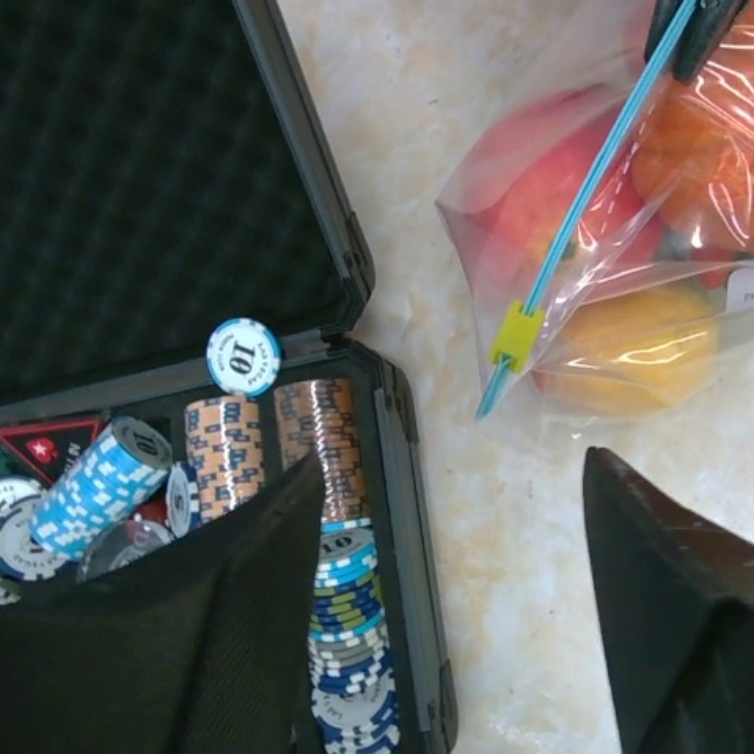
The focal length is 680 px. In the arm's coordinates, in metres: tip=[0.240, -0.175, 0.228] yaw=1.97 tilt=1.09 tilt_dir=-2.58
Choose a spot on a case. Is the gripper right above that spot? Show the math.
Case: at (66, 195)
Going straight down, the gripper lands at: (579, 493)
Gap right in the picture ≈ -0.237 m
Gap up in the picture ≈ 0.146 m
Picture right, in the arm's axes = (cos(yaw), sin(yaw)) = (cos(1.97), sin(1.97)) = (-0.389, 0.921)
Picture up, in the arm's axes = (-sin(yaw), cos(yaw)) = (-0.921, -0.389)
Move = gap right · picture right + gap up · picture up = -0.237 · (-0.389, 0.921) + 0.146 · (-0.921, -0.389) = (-0.042, -0.275) m
Target = tip + move = (0.240, -0.175) + (-0.042, -0.275) = (0.198, -0.450) m
Length of the move = √((-0.042)² + (-0.275)²) = 0.278 m
Lined up (within 0.02 m)? 0.278 ≥ 0.02, so no
